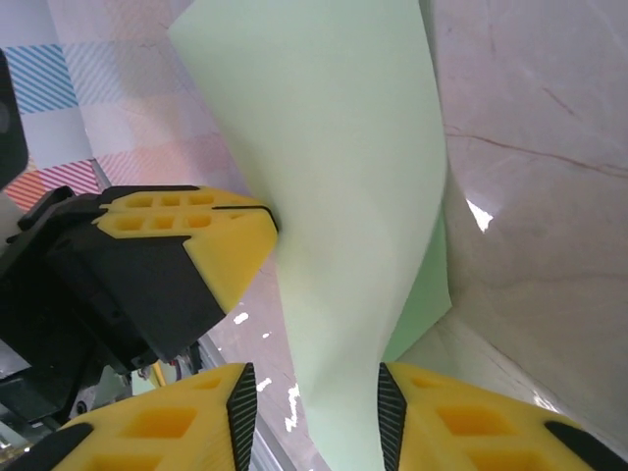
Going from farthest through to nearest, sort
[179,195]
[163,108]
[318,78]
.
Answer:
[163,108] → [179,195] → [318,78]

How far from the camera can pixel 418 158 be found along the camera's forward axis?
0.09m

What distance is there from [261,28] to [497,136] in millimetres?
88

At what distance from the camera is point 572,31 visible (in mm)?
61

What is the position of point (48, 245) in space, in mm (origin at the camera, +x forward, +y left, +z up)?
(136, 93, -3)

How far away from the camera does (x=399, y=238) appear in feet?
0.35

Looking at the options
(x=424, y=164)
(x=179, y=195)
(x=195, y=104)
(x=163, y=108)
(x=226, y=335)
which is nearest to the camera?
(x=424, y=164)

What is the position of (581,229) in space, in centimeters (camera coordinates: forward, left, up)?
(6.9, -4.9, 0.1)

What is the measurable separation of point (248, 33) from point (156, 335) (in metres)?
0.11

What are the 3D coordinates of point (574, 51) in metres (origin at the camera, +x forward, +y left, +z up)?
(0.061, -0.042, 0.030)

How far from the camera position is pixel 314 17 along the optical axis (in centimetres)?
10.5

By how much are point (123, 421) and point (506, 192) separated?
0.273 feet

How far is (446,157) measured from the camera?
0.284 feet

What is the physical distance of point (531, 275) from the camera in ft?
0.26

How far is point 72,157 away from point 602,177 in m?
0.70

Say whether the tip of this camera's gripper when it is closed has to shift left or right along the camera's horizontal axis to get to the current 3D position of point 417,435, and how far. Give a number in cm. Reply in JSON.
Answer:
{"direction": "right", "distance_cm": 1.7}

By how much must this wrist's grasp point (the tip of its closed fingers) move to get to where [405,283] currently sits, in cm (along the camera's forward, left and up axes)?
(1.8, -2.6, 2.2)

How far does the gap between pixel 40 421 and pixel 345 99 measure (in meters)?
0.14

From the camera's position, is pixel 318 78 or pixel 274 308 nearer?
pixel 318 78

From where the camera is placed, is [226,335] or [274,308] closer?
[274,308]

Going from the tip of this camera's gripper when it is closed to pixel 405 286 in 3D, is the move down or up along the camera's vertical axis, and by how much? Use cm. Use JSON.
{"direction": "up", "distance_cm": 2.1}

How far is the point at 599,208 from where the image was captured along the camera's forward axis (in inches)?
2.59

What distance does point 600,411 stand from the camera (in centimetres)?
7.8

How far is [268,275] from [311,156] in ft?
0.26

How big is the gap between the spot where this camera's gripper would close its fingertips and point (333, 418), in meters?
0.10

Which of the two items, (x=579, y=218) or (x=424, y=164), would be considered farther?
(x=424, y=164)

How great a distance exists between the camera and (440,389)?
7.4cm
